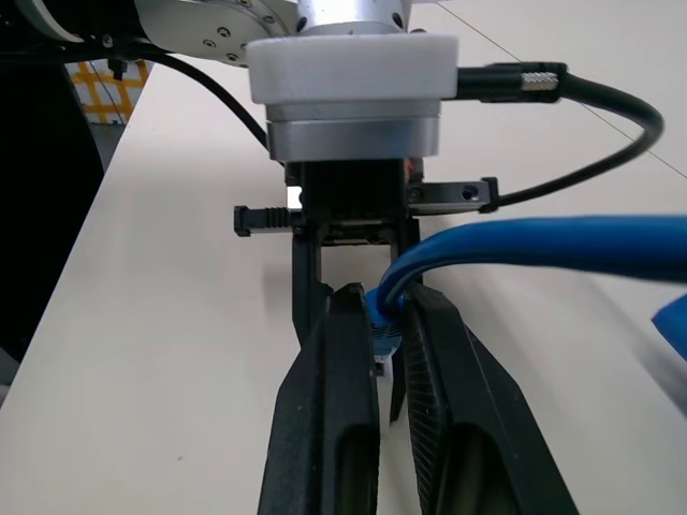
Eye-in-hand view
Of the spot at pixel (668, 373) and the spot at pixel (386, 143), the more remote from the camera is the spot at pixel (668, 373).
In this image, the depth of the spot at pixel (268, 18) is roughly 18.2 centimeters.
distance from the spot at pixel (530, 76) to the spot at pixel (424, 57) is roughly 3.2 centimeters
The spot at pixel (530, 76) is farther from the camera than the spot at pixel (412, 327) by 2.9 centimeters.
